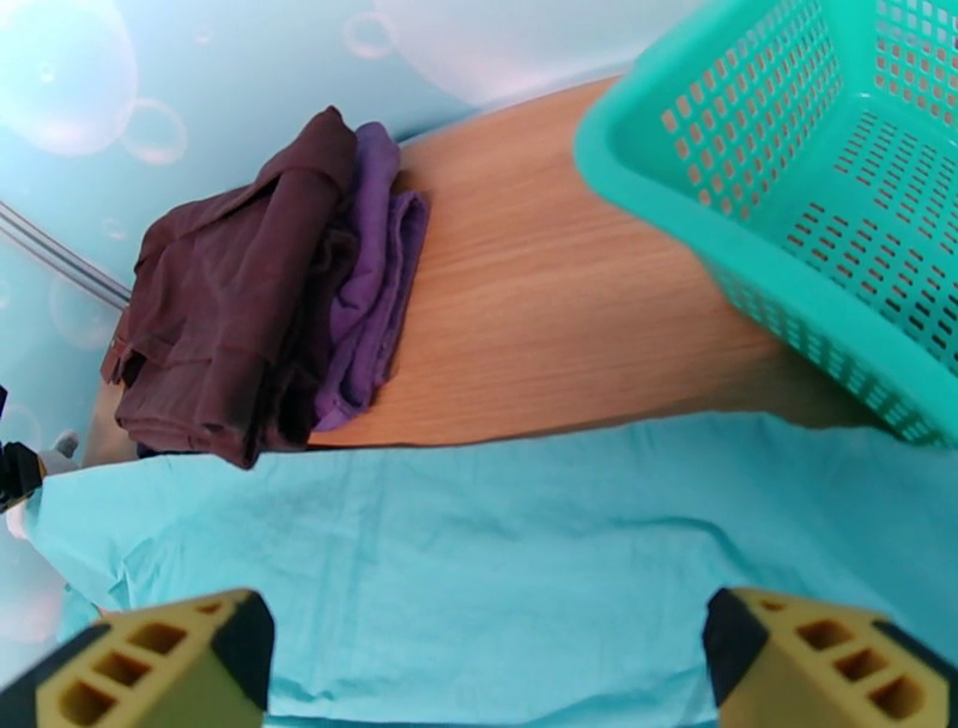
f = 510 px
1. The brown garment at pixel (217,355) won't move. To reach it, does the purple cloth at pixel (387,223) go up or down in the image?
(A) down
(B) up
A
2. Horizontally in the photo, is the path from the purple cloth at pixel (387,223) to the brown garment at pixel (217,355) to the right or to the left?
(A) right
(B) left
B
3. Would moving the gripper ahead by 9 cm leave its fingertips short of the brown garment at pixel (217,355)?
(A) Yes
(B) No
A
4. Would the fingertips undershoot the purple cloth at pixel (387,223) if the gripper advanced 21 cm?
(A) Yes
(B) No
A
